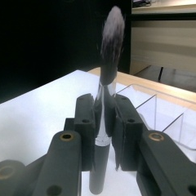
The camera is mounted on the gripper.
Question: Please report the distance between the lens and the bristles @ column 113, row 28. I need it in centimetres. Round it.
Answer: That's 7 centimetres.

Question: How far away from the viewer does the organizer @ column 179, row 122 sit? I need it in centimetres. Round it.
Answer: 24 centimetres, roughly.

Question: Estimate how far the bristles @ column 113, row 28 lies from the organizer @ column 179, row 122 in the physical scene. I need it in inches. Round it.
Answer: Close to 8 inches.

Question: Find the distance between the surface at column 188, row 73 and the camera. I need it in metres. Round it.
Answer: That's 1.95 metres.

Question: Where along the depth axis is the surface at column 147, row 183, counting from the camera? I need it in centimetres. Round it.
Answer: It's about 7 centimetres away.

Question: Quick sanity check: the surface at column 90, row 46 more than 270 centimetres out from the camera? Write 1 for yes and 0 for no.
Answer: 0

